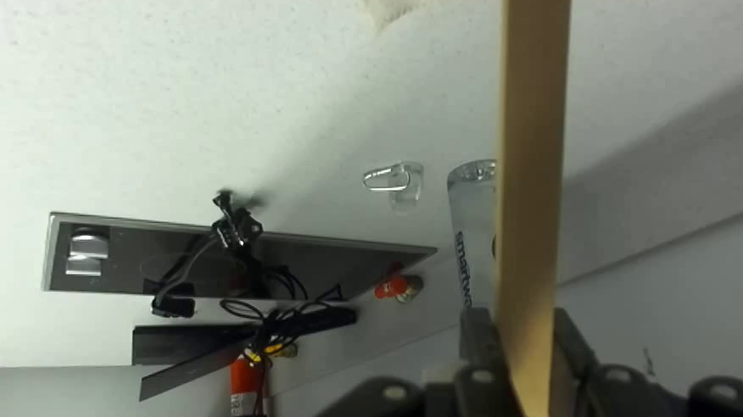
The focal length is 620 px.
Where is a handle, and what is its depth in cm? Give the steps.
Pixel: (533, 158)
Endpoints: (497, 197), (560, 200)
Span in the image = √((560 - 497)² + (200 - 197)²) = 63 px
True span ≈ 1.4 cm
Depth = focal length · true span / span in the image = 620 · 1.4 / 63 = 13.8 cm
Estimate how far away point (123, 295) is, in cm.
102.9
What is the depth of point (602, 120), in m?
0.607
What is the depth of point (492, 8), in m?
0.438
